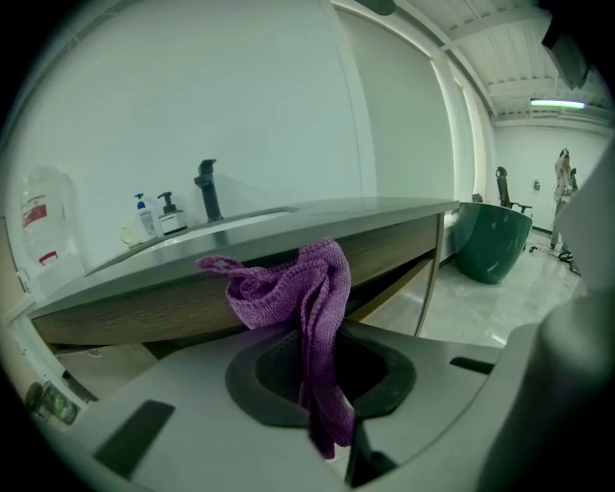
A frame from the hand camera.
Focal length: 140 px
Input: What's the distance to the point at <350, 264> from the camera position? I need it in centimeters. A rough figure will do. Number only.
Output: 12
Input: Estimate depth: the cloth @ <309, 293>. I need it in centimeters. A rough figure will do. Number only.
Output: 9
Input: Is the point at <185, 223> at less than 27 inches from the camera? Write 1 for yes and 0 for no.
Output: 1
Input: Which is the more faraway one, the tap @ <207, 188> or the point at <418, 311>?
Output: tap @ <207, 188>
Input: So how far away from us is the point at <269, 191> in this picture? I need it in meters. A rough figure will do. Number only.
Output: 0.52
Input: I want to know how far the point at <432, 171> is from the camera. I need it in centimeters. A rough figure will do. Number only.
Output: 99
